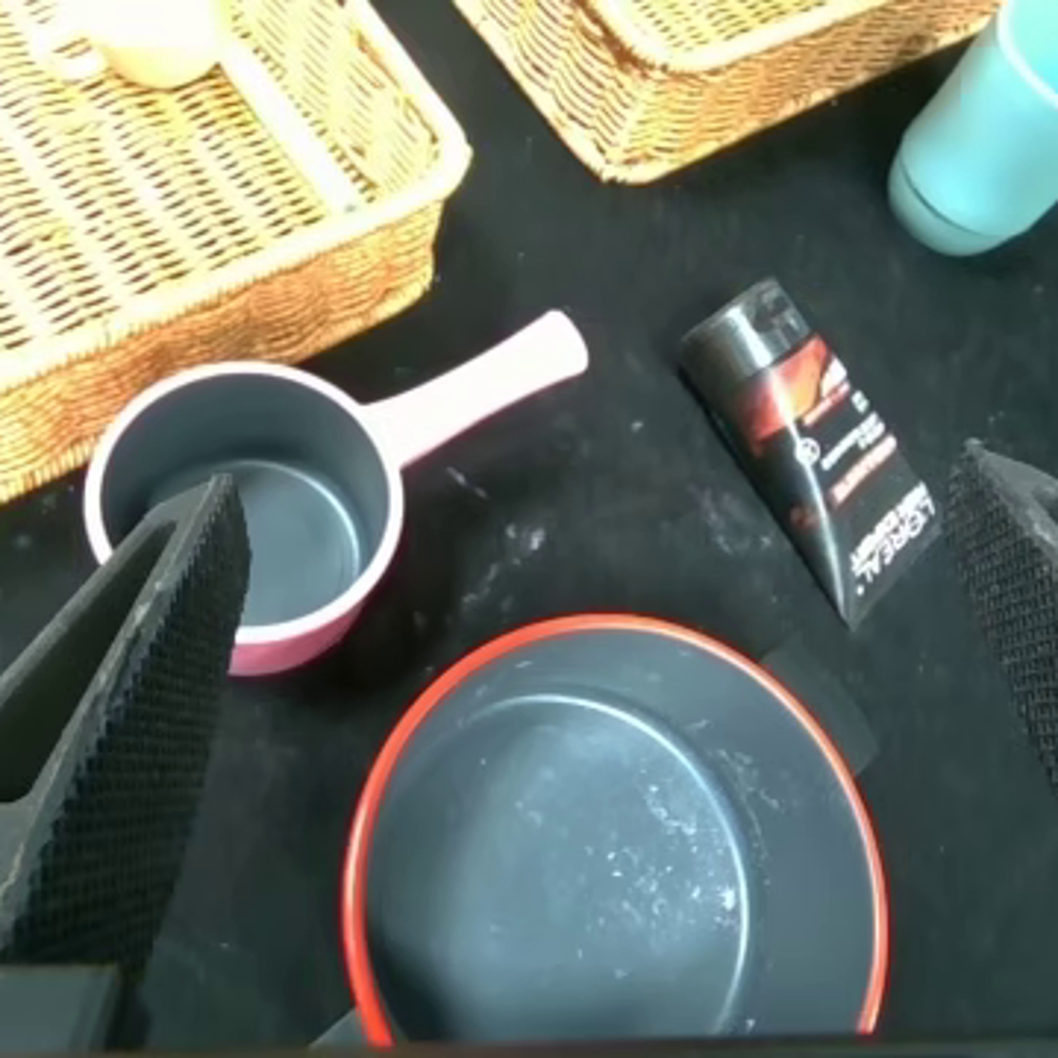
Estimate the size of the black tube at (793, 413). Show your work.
Actual size ~ 12.7 cm
Edge pixels: (723, 306), (899, 574)
Size in the image = sqrt((899 - 723)**2 + (574 - 306)**2) = 321 px
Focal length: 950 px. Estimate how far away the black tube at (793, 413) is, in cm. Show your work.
Distance from the camera = focal length * actual size / size in the image = 950 * 12.7 / 321 = 37.6 cm
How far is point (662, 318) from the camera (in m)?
0.402
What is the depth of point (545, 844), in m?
0.305
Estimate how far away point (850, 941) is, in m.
0.261
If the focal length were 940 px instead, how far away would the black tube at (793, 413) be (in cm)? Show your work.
Distance from the camera = focal length * actual size / size in the image = 940 * 12.7 / 321 = 37.2 cm
